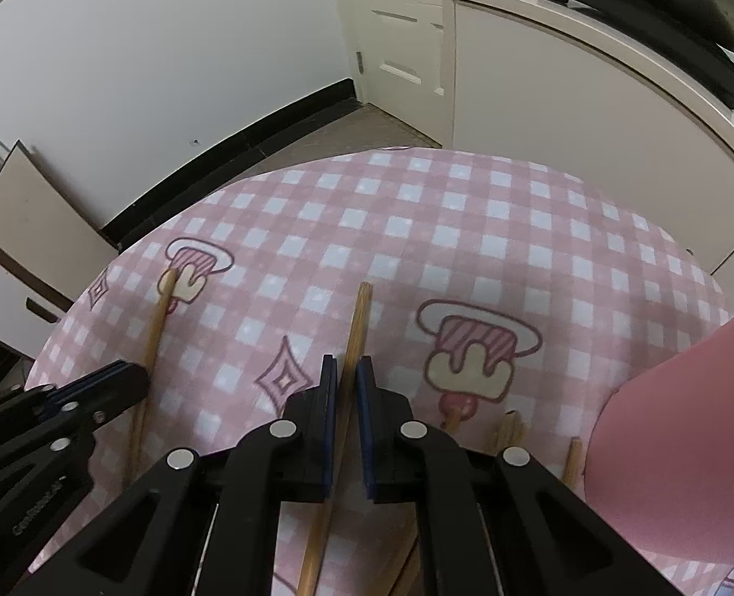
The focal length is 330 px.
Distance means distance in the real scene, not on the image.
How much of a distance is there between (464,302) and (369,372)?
5.5cm

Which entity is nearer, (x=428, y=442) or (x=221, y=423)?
(x=428, y=442)

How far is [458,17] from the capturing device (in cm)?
26.3

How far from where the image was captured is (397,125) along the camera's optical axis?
4.218 ft

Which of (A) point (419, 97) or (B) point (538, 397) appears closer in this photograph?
(B) point (538, 397)

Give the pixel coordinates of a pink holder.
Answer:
[689,444]

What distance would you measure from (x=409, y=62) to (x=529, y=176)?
3.753 ft

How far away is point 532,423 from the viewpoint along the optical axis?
0.111 metres

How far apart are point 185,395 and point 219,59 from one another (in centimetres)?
132.8

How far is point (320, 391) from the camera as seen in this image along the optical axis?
0.317 feet

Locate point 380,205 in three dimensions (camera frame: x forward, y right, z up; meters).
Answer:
(0.169, 0.007, 0.048)

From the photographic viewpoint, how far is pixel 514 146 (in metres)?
0.339

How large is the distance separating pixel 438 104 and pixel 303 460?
4.107 ft

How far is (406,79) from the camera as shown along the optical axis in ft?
3.533

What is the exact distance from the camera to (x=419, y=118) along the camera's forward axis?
118.4 cm

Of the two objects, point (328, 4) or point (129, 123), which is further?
point (328, 4)

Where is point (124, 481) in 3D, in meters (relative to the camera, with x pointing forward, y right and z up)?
(0.112, -0.116, -0.093)

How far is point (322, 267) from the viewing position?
6.10 inches
